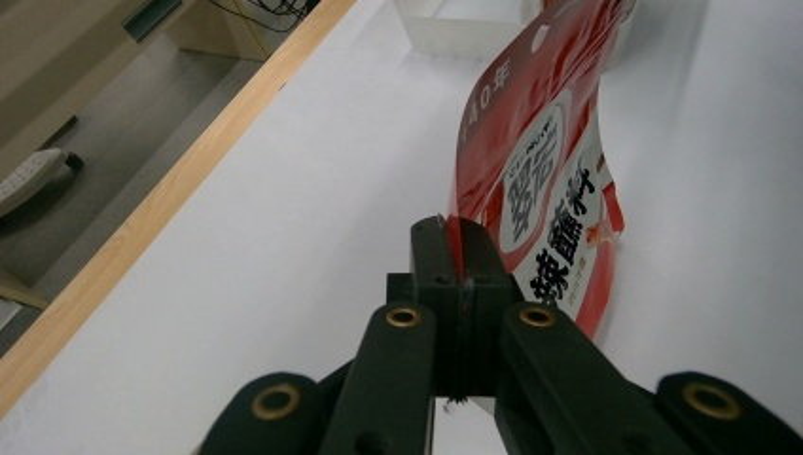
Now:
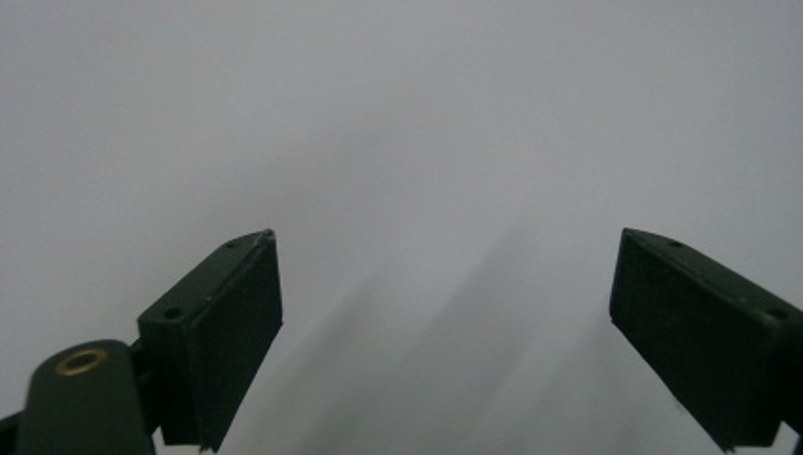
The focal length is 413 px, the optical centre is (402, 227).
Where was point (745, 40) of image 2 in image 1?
[644, 299]
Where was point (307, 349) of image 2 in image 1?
out of view
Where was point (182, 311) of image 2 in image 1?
on the gripper
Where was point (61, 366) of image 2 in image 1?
on the gripper
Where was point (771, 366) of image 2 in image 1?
on the gripper
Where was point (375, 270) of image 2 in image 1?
out of view
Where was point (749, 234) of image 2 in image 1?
out of view
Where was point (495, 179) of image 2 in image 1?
out of view
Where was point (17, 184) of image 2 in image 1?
out of view
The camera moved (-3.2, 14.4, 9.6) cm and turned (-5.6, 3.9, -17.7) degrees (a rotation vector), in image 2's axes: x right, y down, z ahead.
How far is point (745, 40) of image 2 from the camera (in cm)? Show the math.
In image 1: (644, 299)
Lens distortion: small
Corrected for the turn = (644, 299) rotated by (5.6, -3.9, 17.7) degrees = (579, 319)
Disparity in y = 319 - 40 = 279 px
Pixels from centre = 319 - 227 = 92 px
Depth = (focal length · move down - pixels from centre · move ahead) / disparity = (413 · 14.4 - 92 · 9.6) / 279 = (5947.2 - 883.2) / 279 = 5064 / 279 = 18.2 cm
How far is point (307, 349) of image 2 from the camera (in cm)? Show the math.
In image 1: out of view, so can't triangulate
Depth by eye ≈ 12.5 cm
